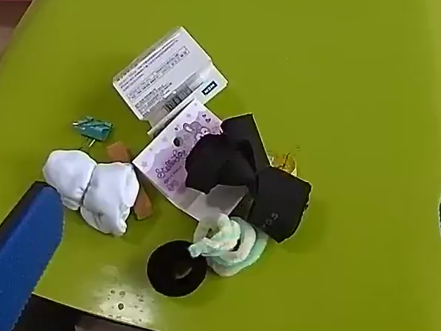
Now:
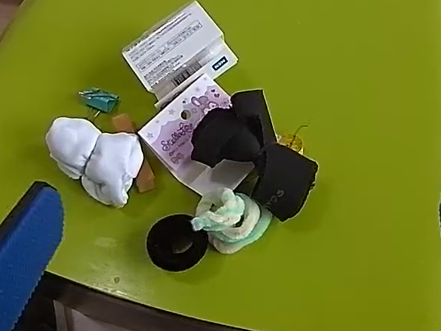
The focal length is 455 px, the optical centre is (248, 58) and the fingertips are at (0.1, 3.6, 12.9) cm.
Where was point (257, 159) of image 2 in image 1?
[250, 183]
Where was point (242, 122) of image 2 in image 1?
[233, 147]
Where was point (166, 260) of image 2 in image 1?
[167, 286]
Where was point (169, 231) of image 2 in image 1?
[169, 257]
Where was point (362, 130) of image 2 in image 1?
[354, 146]
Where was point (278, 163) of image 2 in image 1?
[271, 186]
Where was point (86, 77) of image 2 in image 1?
[80, 107]
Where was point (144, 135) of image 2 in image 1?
[139, 164]
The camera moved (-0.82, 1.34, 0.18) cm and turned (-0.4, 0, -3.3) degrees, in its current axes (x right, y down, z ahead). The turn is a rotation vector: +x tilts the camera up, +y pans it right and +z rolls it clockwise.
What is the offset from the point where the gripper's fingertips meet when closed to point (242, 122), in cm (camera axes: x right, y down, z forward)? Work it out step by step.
Match in image 1: (233, 147)
Lens distortion: small
Without the rotation = (233, 147) rotated by (0.4, 0, 3.3) degrees = (228, 143)
Parallax in y = 143 − 122 = 21 px
Pixels from centre = 143 − 58 = 85 px
Depth = (focal length × move down − pixels from centre × move ahead) / parallax = (455 × 1.34 − 85 × 0.18) / 21 = (609.7 − 15.3) / 21 = 594.4 / 21 = 28.3 cm
Right of the camera = (x − centre x) × depth / focal length = (242 − 248) × 28.3 / 455 = -0.4 cm
Down from the camera = (y − centre y) × depth / focal length = (122 − 58) × 28.3 / 455 = 4.0 cm
From the fingertips = (right, down, depth) − fingertips = (-0.4, 4.0, 28.3) − (0.1, 3.6, 12.9) = (-0.5, 0.4, 15.4) cm
Between the fingers? no
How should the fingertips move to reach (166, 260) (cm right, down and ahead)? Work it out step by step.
Match in image 1: (167, 286)
Lens distortion: too large to triangulate
Depth by eye ≈ 24.4 cm
Right of the camera ≈ -4.8 cm
Down from the camera ≈ 11.8 cm
From the fingertips = (right, down, depth) − fingertips = (-4.8, 11.8, 24.4) − (0.1, 3.6, 12.9) = (-4.9, 8.2, 11.5) cm
Between the fingers? no
